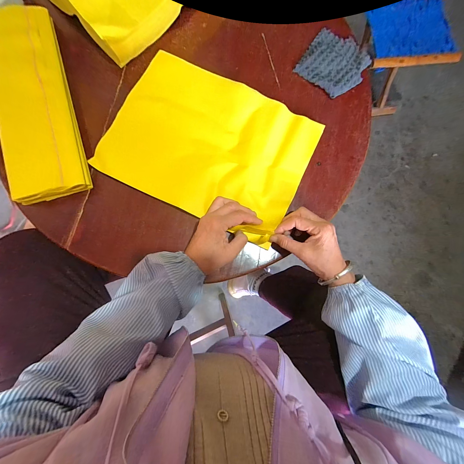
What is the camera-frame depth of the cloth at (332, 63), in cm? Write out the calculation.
Opposite edges: (309, 45), (361, 81)
Real span across the view ~ 13.2 cm
Span in pixels = sqrt((361 - 309)**2 + (81 - 45)**2) = 63 px
Focal length ~ 210 px
Depth = focal length * real span / span in pixels = 210 * 13.2 / 63 = 44.0 cm
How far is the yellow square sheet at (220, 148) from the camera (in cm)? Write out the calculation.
Opposite edges: (122, 105), (298, 186)
Real span across the view ~ 36.2 cm
Span in pixels = sqrt((298 - 122)**2 + (186 - 105)**2) = 194 px
Depth = focal length * real span / span in pixels = 210 * 36.2 / 194 = 39.2 cm
